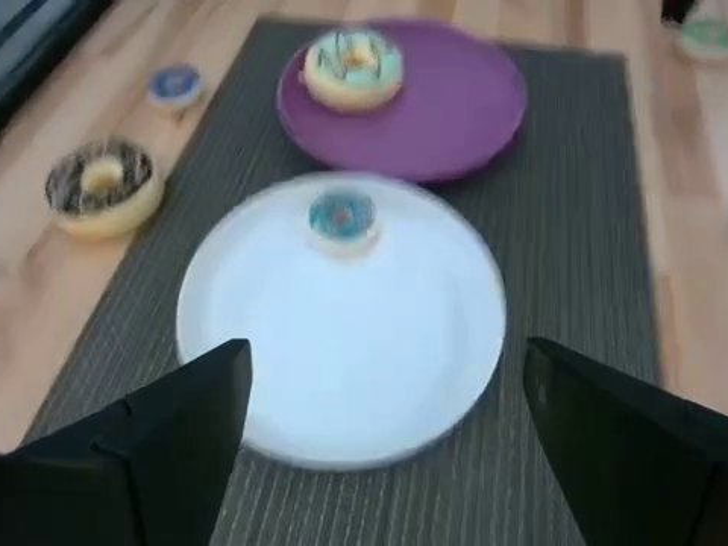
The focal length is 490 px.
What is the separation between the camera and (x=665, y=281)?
1.096 feet

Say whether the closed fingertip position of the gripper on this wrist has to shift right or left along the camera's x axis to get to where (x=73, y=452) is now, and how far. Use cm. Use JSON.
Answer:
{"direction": "left", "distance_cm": 4.2}

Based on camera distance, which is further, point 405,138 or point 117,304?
point 405,138

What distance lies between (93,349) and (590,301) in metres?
0.320

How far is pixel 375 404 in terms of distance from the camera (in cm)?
28.0

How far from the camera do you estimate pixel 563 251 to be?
346 mm

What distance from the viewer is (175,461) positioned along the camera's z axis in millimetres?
70

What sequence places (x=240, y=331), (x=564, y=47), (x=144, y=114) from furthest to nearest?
1. (x=564, y=47)
2. (x=144, y=114)
3. (x=240, y=331)

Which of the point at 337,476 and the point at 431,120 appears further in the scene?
the point at 431,120

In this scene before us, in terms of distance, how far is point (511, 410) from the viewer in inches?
11.20

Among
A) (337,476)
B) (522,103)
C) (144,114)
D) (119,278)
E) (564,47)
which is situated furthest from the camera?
(564,47)

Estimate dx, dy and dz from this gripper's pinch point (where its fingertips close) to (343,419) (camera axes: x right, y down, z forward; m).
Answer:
(-0.018, 0.062, 0.165)

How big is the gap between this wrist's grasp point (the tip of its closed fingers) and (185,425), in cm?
5.0

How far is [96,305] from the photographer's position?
31.8 centimetres

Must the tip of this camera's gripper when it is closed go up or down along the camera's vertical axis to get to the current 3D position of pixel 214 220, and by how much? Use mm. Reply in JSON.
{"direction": "up", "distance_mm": 58}

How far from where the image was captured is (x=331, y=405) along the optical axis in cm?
27.9

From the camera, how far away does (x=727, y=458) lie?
0.191 feet

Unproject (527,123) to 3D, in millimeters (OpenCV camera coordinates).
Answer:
(136, -125, 417)

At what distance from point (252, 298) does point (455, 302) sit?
0.427 ft

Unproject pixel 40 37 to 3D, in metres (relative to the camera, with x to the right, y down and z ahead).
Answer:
(-0.309, -0.225, 0.454)

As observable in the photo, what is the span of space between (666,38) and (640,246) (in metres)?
0.268

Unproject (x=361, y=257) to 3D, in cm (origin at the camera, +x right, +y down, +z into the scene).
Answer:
(-0.2, -1.1, 33.4)

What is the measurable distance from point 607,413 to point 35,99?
0.518 metres

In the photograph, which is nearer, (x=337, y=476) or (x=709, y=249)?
(x=337, y=476)

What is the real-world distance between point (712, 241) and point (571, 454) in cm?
34.1

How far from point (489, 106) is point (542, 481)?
0.953ft

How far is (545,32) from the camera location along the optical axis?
48.9 cm
